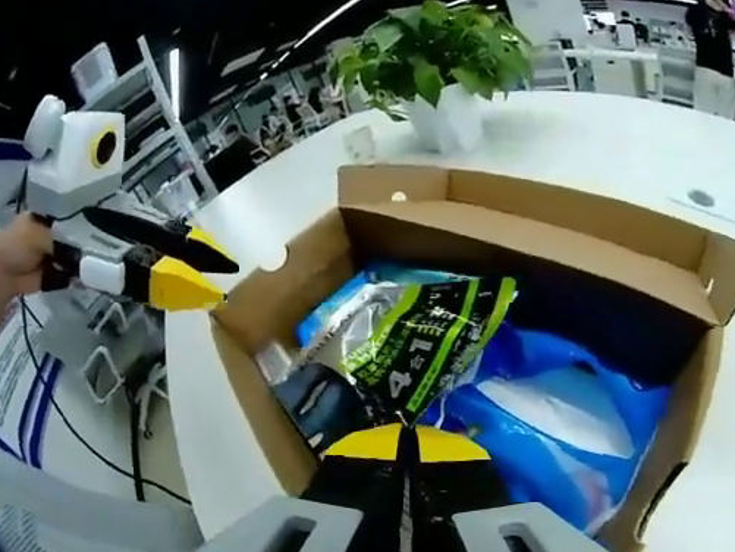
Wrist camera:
<question>Distance of the point at 395,467 from the lens?</question>
<answer>Around 74 mm.</answer>
<question>Distance of the point at 591,169 from the lens?</question>
<answer>Around 330 mm.</answer>
<question>Distance of the point at 211,56 from the lens?</question>
<answer>Around 3657 mm.</answer>
<question>Distance of the point at 176,304 from the lens?</question>
<answer>Around 156 mm.</answer>
<question>Distance of the point at 581,157 from the lens?</question>
<answer>Around 362 mm.</answer>
<question>Distance of the point at 473,466 from the lens?</question>
<answer>Around 71 mm.</answer>
